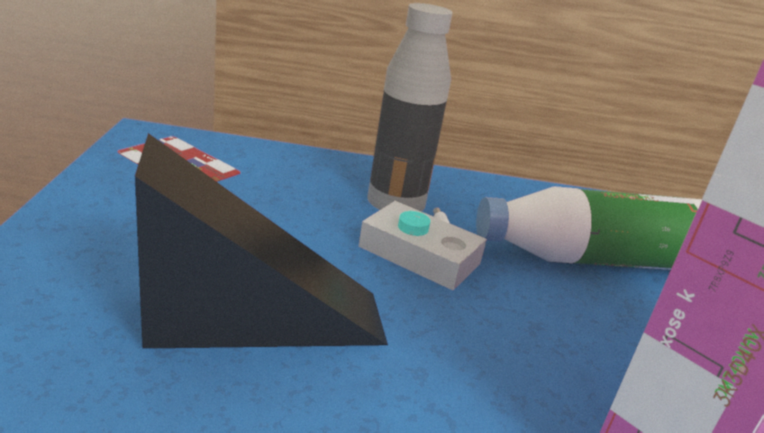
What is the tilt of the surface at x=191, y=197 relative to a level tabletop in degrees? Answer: ~37 degrees.
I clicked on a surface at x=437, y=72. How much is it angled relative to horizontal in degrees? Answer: ~71 degrees.
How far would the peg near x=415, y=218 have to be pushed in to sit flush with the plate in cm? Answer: ~0.7 cm.
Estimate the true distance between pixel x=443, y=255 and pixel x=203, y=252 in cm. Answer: ~16.0 cm.
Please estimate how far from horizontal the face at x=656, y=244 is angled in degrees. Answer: ~81 degrees.
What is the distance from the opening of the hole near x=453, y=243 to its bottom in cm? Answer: ~0.4 cm.
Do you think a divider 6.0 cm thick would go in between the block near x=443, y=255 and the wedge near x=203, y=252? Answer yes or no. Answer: No.
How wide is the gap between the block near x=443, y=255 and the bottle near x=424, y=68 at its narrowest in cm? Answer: ~1.6 cm.
